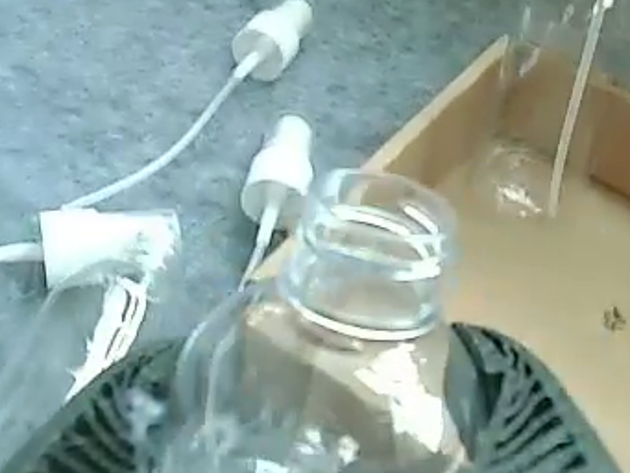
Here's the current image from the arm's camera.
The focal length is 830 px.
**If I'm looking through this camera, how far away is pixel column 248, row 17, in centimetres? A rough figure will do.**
Roughly 36 cm from the viewpoint.

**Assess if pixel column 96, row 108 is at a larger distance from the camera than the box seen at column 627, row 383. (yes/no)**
yes

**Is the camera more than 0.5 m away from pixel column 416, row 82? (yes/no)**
no

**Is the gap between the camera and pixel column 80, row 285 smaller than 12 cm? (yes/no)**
no

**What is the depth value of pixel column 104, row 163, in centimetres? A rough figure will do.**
Looks like 30 cm.

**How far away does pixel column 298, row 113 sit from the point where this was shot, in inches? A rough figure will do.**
That's 13 in.

